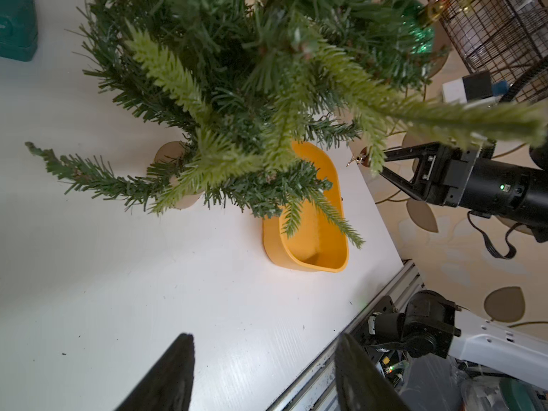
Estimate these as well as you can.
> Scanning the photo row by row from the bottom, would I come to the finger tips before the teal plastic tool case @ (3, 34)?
yes
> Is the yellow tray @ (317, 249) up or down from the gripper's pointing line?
down
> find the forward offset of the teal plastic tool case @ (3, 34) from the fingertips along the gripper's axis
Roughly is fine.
approx. 245 millimetres
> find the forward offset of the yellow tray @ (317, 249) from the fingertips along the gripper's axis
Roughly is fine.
approx. 333 millimetres
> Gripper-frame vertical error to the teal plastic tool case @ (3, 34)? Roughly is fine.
133 millimetres up
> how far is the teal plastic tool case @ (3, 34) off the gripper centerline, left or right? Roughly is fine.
282 millimetres left
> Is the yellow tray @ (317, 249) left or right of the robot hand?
right
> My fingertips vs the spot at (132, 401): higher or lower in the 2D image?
higher
